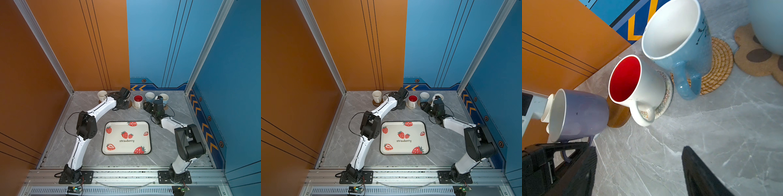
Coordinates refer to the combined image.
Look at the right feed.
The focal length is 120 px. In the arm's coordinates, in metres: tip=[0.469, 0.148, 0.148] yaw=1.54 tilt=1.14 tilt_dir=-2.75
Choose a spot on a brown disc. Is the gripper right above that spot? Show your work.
Brown disc: at (618, 117)
Spot straight below the gripper: (699, 154)
Error right in the image ~ -0.174 m
Error up in the image ~ 0.078 m
Image right, in the arm's axes = (cos(yaw), sin(yaw)) = (cos(1.54), sin(1.54)) = (0.031, 1.000)
Image up, in the arm's axes = (-sin(yaw), cos(yaw)) = (-1.000, 0.031)
Move = error right * image right + error up * image up = -0.174 * (0.031, 1.000) + 0.078 * (-1.000, 0.031) = (-0.083, -0.172) m
Target = tip + move = (0.469, 0.148) + (-0.083, -0.172) = (0.386, -0.024) m
Length of the move = sqrt((-0.083)**2 + (-0.172)**2) = 0.191 m
Lined up (within 0.02 m)? 0.191 >= 0.02, so no
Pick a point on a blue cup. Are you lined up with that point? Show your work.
Blue cup: at (679, 37)
Spot straight below the gripper: (699, 154)
Error right in the image ~ 0.023 m, after correcting for the viewing angle (in raw pixels, the point is left of the landing spot)
Error up in the image ~ 0.157 m
Image right, in the arm's axes = (cos(yaw), sin(yaw)) = (cos(1.54), sin(1.54)) = (0.031, 1.000)
Image up, in the arm's axes = (-sin(yaw), cos(yaw)) = (-1.000, 0.031)
Move = error right * image right + error up * image up = 0.023 * (0.031, 1.000) + 0.157 * (-1.000, 0.031) = (-0.156, 0.028) m
Target = tip + move = (0.469, 0.148) + (-0.156, 0.028) = (0.313, 0.176) m
Length of the move = sqrt((-0.156)**2 + 0.028**2) = 0.158 m
Lined up (within 0.02 m)? 0.158 >= 0.02, so no
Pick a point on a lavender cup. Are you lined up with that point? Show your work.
Lavender cup: at (584, 112)
Spot straight below the gripper: (699, 154)
Error right in the image ~ -0.152 m
Error up in the image ~ 0.063 m
Image right, in the arm's axes = (cos(yaw), sin(yaw)) = (cos(1.54), sin(1.54)) = (0.031, 1.000)
Image up, in the arm's axes = (-sin(yaw), cos(yaw)) = (-1.000, 0.031)
Move = error right * image right + error up * image up = -0.152 * (0.031, 1.000) + 0.063 * (-1.000, 0.031) = (-0.068, -0.150) m
Target = tip + move = (0.469, 0.148) + (-0.068, -0.150) = (0.401, -0.002) m
Length of the move = sqrt((-0.068)**2 + (-0.150)**2) = 0.165 m
Lined up (within 0.02 m)? 0.165 >= 0.02, so no
